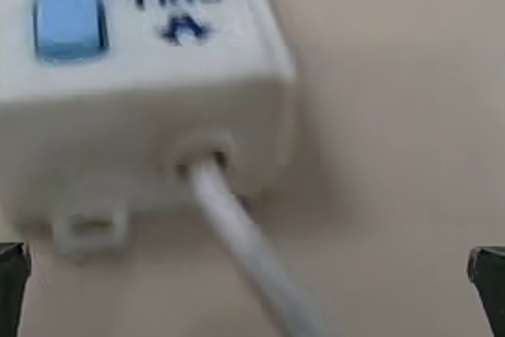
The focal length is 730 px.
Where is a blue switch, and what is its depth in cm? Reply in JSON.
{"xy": [71, 21], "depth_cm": 13.1}
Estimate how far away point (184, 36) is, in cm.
13.3
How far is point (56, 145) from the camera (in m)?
0.129
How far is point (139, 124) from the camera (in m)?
0.130
